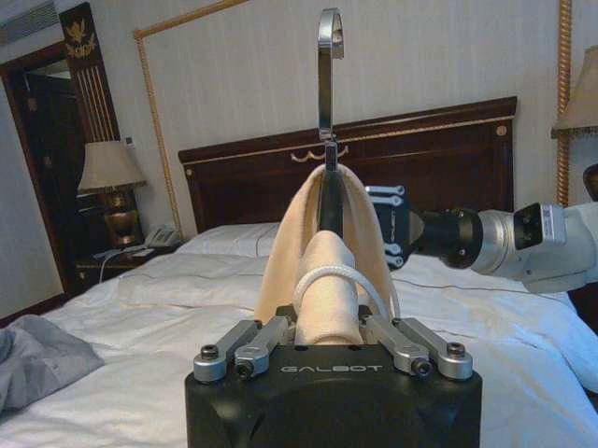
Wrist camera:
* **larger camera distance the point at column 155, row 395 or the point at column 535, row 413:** point at column 155, row 395
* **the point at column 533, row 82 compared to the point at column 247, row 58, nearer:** point at column 533, row 82
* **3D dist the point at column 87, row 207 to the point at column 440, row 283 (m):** 3.406
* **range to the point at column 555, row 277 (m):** 0.398
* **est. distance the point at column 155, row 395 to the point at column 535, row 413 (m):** 0.755
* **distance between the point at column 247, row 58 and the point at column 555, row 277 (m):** 2.154
